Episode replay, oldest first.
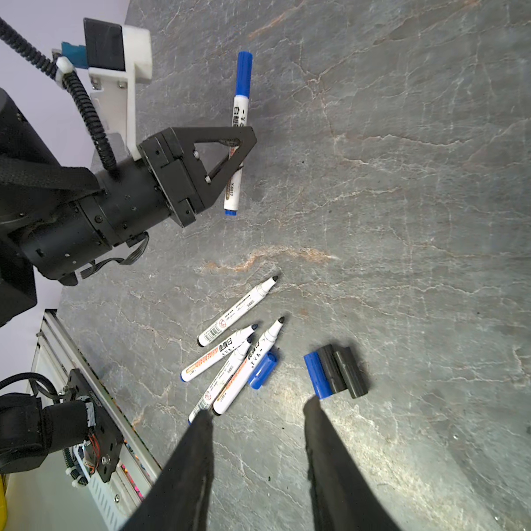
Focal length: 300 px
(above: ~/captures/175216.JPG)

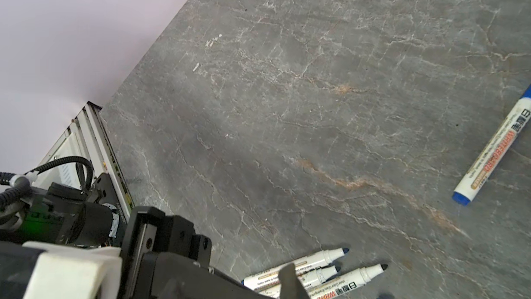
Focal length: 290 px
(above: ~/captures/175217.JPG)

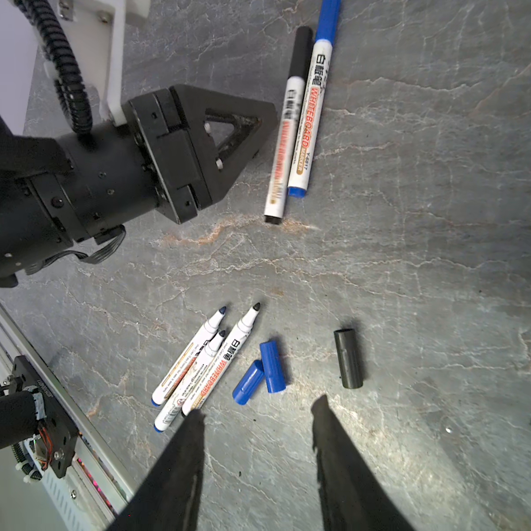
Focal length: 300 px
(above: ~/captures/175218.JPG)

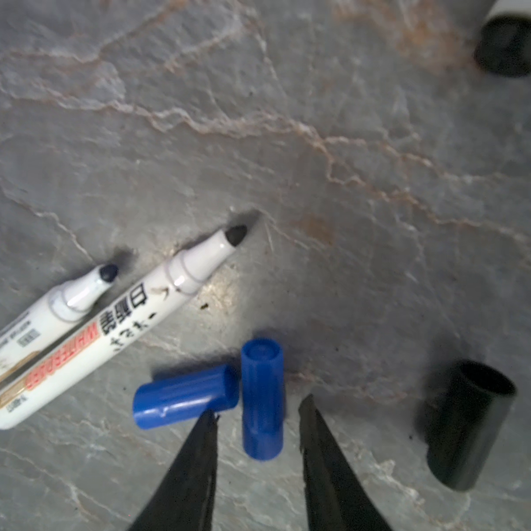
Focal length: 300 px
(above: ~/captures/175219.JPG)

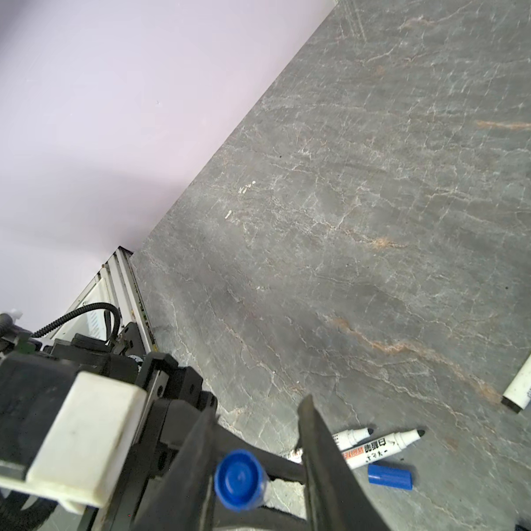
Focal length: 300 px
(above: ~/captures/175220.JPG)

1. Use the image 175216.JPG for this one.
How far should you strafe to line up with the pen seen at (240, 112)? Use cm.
Left 1.4 cm
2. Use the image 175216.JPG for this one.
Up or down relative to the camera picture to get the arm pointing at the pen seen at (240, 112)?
Up
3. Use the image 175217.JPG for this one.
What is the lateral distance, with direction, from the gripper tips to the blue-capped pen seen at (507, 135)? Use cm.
Right 24.1 cm
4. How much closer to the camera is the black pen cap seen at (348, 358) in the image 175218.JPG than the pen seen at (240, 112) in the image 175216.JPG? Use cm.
8.0 cm
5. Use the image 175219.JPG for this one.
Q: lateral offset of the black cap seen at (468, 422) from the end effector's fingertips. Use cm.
Right 5.8 cm
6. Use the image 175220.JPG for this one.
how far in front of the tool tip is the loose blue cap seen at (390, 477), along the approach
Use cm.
8.3 cm
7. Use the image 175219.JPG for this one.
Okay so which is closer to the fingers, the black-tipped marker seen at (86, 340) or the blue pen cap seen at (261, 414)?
The blue pen cap
